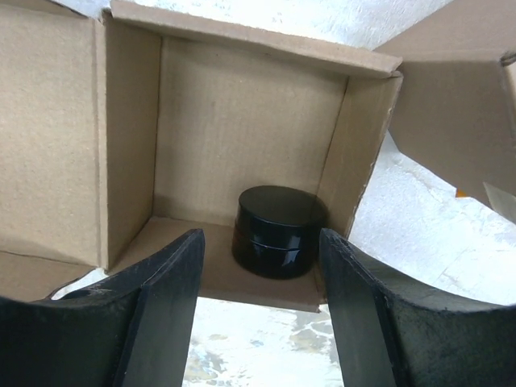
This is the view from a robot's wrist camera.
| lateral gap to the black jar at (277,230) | Right: 0.008m |
